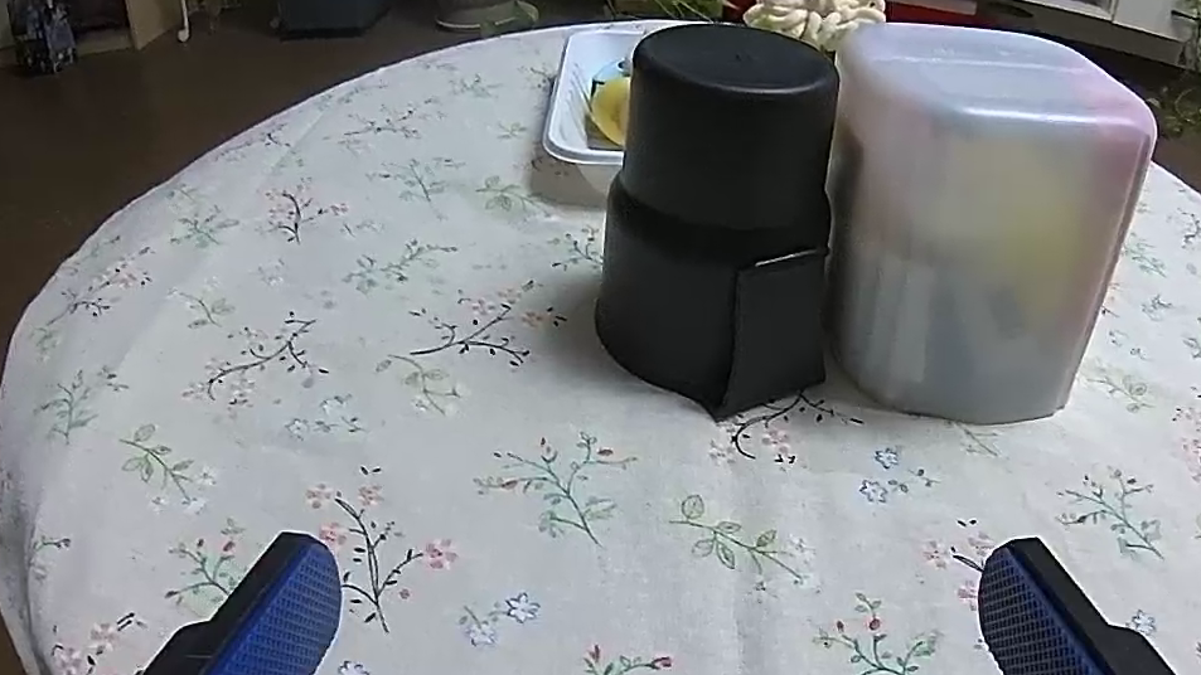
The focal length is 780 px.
(1) To reach the translucent plastic container near x=987, y=174, which way would the black canister need to slide across the image, right or left?
[1] left
[2] right
Solution: 2
(2) is the black canister too wide for a gripper opening of 13 centimetres?
[1] No
[2] Yes
Solution: 1
